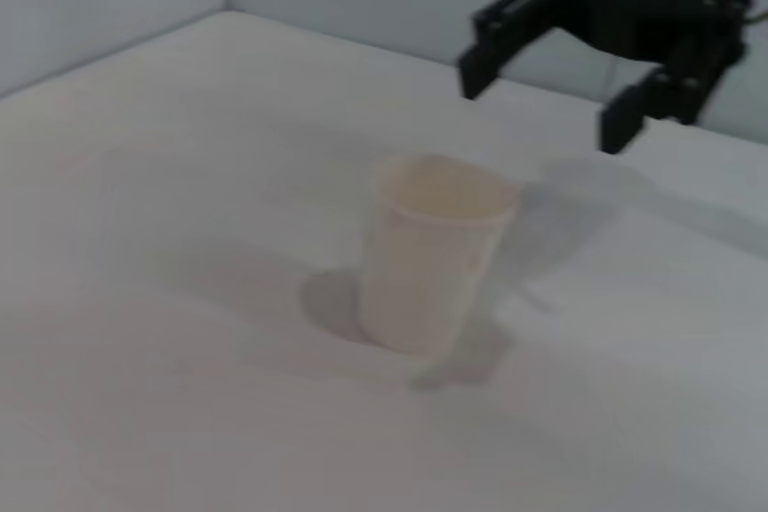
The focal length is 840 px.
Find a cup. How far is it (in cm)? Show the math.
Position in the image: (411, 272)
Edges: (377, 342), (458, 162)
Size in the image = √((458 - 377)² + (342 - 162)²) = 197 px
Actual size ≈ 9.9 cm
Distance = focal length × actual size / size in the image = 840 × 9.9 / 197 = 42.2 cm
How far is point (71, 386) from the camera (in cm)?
36.0
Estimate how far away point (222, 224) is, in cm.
49.8
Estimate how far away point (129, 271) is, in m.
0.440
